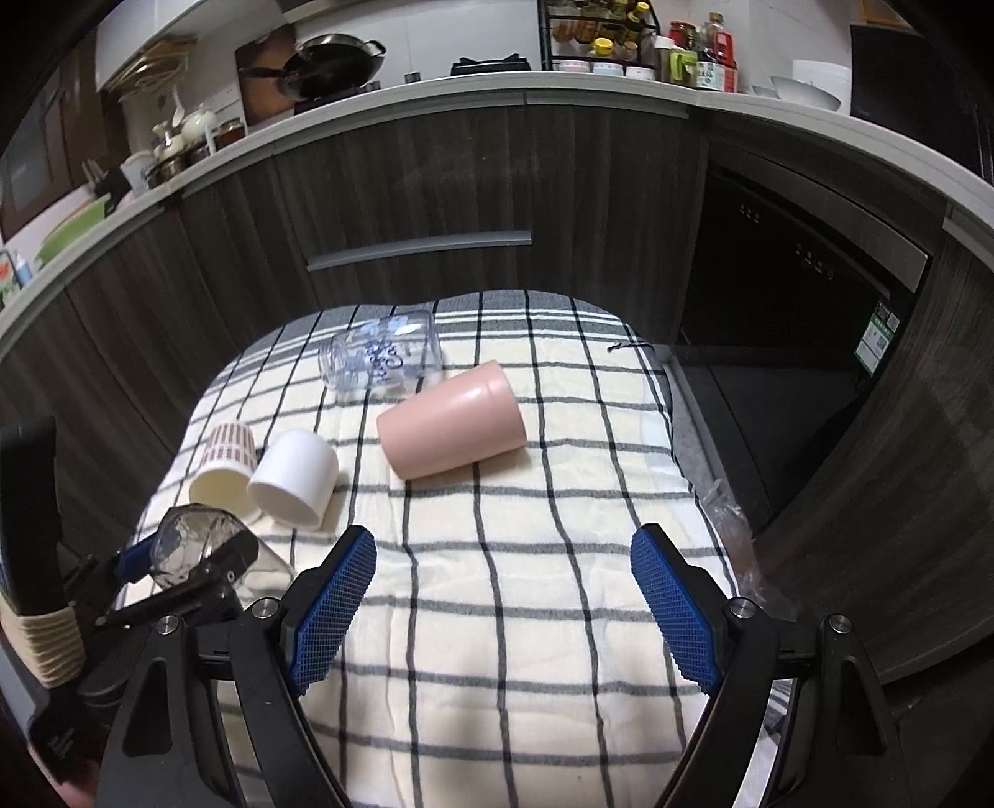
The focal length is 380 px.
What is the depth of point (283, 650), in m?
0.063
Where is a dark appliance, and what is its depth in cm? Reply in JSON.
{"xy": [802, 280], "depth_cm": 40.8}
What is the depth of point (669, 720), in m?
0.169
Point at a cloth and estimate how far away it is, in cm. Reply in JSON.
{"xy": [510, 560], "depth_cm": 26.1}
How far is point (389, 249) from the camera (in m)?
0.835
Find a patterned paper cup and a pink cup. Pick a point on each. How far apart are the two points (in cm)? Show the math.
Patterned paper cup: at (227, 463), depth ≈ 25.4 cm
Pink cup: at (451, 420), depth ≈ 27.8 cm
Gap across the image ≈ 19.1 cm
Depth gap = 27.8 - 25.4 = 2.4 cm
Distance = √(gap across the image² + depth gap²) = √(19.1² + 2.4²) = 19.3 cm
